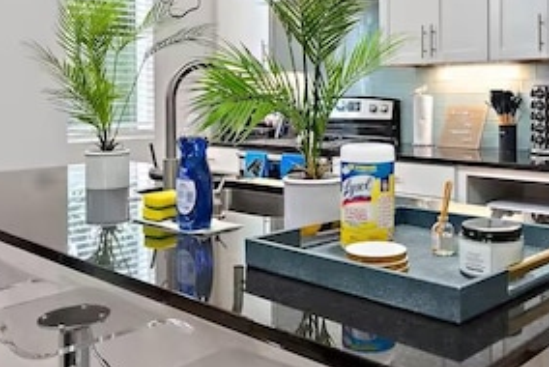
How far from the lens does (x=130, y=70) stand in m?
4.66

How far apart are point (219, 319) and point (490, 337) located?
40cm

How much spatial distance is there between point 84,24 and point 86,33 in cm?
3

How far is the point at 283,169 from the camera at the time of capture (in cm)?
377

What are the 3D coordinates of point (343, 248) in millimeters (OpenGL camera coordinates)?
(121, -111, -1221)

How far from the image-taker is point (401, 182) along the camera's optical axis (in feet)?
11.2

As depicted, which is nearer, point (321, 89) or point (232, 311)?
point (232, 311)

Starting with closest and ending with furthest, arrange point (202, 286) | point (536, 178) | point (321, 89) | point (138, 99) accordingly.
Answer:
point (202, 286) < point (321, 89) < point (536, 178) < point (138, 99)

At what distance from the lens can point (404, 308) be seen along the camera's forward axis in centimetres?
100

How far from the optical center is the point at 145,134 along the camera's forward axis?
4821 mm

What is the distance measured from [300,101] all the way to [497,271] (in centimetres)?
72

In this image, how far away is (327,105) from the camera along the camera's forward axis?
1.56 meters

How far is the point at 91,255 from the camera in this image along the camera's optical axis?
144 centimetres

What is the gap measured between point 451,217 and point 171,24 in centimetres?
384

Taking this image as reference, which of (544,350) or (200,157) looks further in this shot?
(200,157)

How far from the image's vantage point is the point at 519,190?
10.8ft

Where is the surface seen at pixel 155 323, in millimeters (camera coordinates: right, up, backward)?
(-230, -276, -1441)

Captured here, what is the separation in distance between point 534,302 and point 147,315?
2.97ft

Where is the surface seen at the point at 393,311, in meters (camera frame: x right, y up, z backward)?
(0.17, -0.18, -1.00)

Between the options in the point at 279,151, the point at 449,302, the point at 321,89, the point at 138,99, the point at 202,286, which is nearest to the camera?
the point at 449,302

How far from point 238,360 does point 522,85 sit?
2724 millimetres

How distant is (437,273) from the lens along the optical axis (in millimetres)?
1080

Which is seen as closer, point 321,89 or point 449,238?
point 449,238
